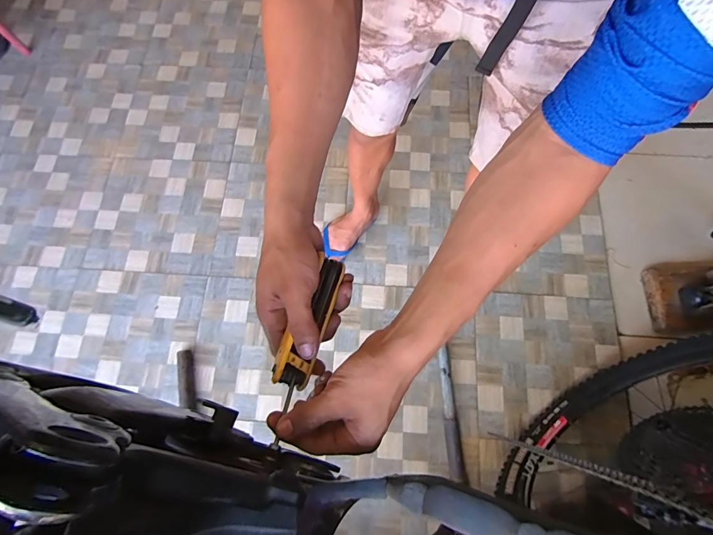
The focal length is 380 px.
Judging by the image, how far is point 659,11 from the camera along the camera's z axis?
0.211m

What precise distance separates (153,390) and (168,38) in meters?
1.295

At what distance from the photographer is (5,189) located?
1.256 meters

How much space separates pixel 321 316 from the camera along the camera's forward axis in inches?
14.18

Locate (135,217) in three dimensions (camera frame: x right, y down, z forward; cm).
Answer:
(-70.2, -15.8, 120.5)

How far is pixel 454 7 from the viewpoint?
19.45 inches

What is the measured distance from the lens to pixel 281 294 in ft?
1.078

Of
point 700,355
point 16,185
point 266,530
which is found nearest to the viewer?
point 266,530

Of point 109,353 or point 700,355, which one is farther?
point 109,353

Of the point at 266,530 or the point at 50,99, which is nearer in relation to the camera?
the point at 266,530

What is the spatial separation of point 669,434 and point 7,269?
5.678 ft

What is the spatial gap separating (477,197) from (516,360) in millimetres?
852

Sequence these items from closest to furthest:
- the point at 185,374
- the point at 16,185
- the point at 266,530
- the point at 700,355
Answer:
1. the point at 266,530
2. the point at 700,355
3. the point at 185,374
4. the point at 16,185

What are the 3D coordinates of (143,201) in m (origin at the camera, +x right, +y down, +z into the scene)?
(-0.687, -0.212, 1.227)

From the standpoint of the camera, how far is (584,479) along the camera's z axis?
0.910 meters

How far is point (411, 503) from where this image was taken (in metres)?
0.255

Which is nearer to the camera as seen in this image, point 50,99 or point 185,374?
point 185,374

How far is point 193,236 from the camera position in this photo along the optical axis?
1188mm

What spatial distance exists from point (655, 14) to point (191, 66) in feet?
5.060

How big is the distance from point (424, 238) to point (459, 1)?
28.86 inches

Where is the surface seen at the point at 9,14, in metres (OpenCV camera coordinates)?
(-1.351, -0.987, 1.494)

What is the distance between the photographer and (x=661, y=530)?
2.287ft

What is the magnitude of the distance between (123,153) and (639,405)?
5.706ft
